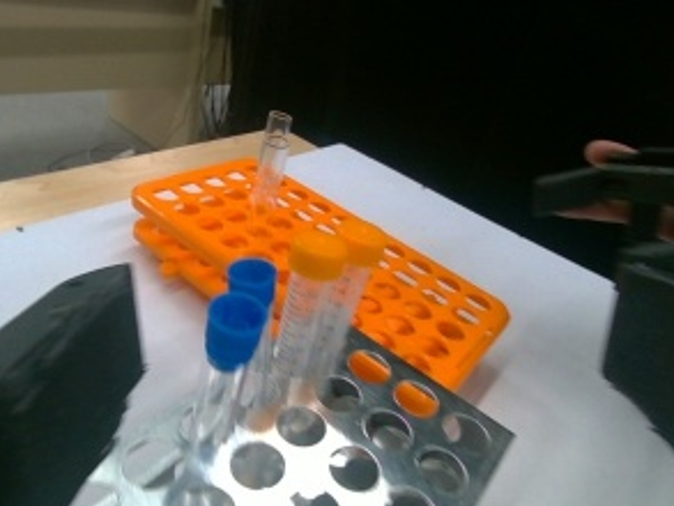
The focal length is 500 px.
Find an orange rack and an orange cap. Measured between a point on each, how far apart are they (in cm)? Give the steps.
Orange rack: at (435, 320), depth ≈ 29.5 cm
Orange cap: at (364, 238), depth ≈ 19.2 cm
Difference in the image plane ≈ 6.6 cm
Depth difference = 29.5 - 19.2 = 10.3 cm
Straight-line distance = √(difference in the image plane² + depth difference²) = √(6.6² + 10.3²) = 12.2 cm
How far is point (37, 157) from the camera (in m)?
1.760
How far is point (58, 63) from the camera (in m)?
1.426
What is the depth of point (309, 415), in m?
0.185
